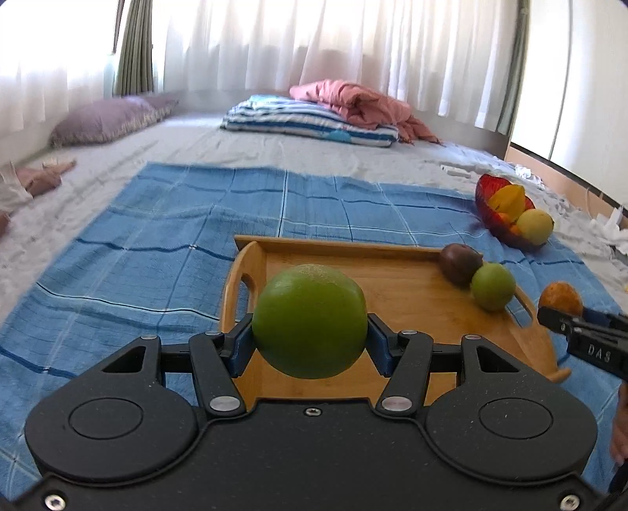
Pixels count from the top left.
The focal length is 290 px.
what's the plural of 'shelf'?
The plural of 'shelf' is 'shelves'.
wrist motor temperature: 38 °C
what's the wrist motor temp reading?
38 °C
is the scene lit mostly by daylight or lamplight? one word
Daylight
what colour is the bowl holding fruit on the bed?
The bowl is red.
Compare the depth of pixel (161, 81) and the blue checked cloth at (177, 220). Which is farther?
Pixel (161, 81)
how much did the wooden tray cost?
I can't tell the tray's price from a photo.
